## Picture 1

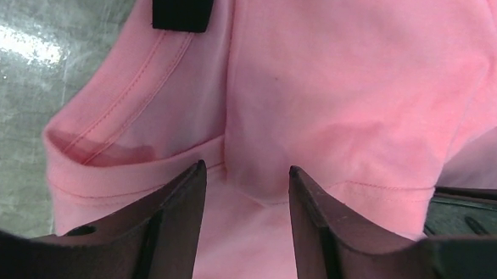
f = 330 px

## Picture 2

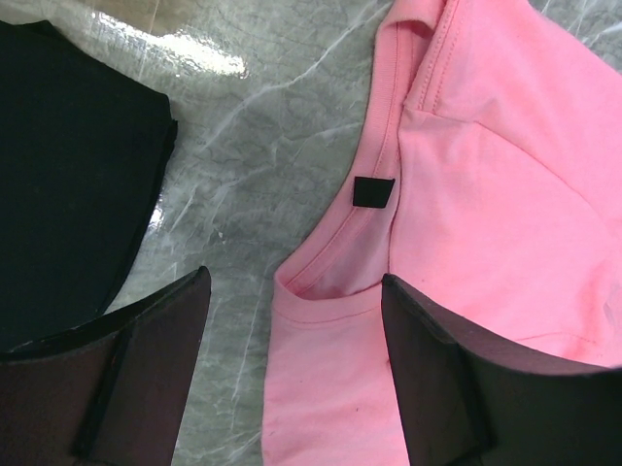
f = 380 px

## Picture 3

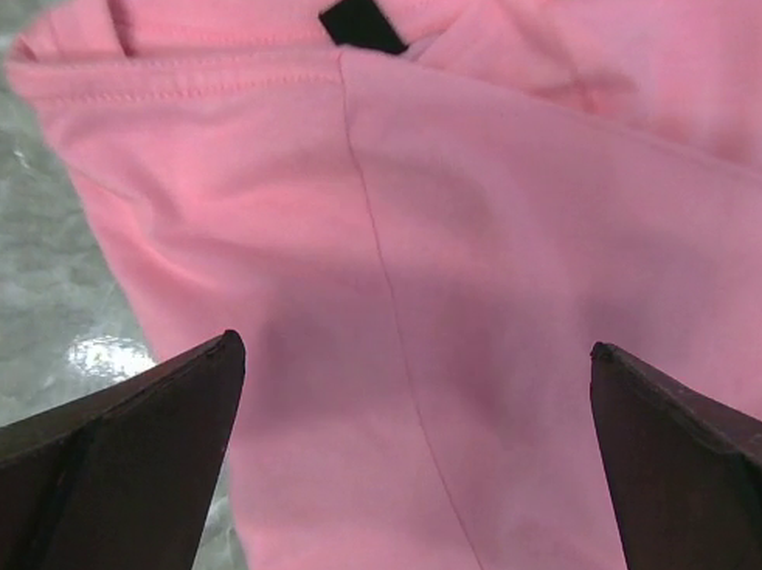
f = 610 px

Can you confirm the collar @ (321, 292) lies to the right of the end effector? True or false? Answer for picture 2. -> true
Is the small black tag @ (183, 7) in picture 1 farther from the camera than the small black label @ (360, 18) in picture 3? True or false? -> false
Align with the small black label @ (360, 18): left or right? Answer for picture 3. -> left
